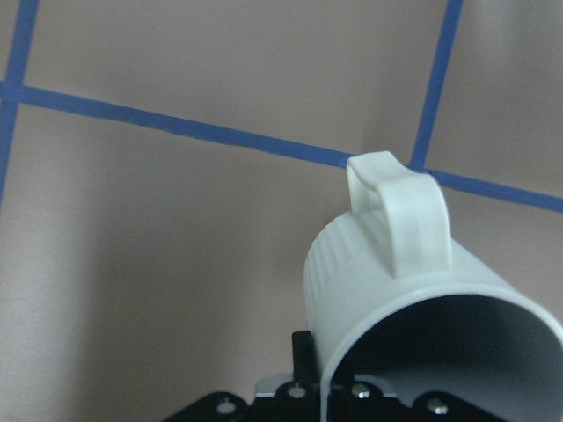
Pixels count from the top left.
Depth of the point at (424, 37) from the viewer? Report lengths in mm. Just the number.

251

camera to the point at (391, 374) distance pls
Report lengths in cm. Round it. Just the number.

19

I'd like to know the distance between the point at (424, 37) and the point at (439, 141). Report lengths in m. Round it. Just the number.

0.06

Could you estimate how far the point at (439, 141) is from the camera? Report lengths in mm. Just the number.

257

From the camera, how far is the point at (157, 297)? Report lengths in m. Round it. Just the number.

0.24

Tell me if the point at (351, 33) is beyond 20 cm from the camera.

Yes

